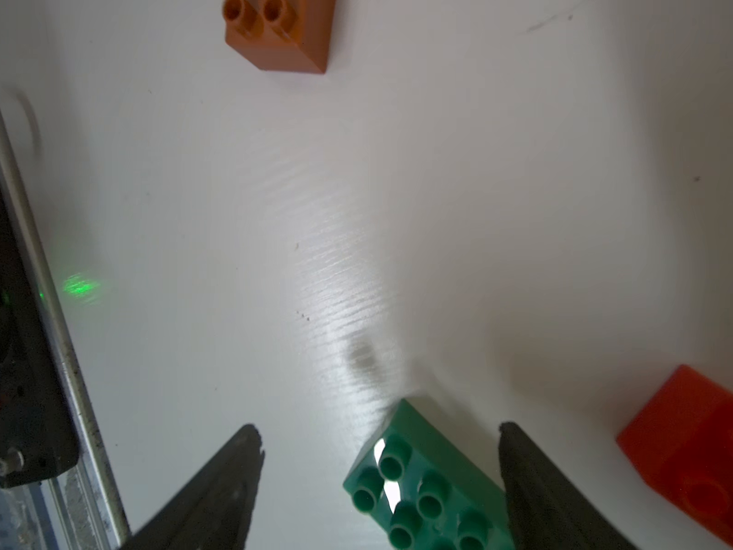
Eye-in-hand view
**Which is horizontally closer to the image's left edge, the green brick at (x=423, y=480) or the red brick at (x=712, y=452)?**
The green brick.

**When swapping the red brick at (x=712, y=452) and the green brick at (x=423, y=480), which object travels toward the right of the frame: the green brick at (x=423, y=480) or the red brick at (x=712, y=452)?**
The green brick.

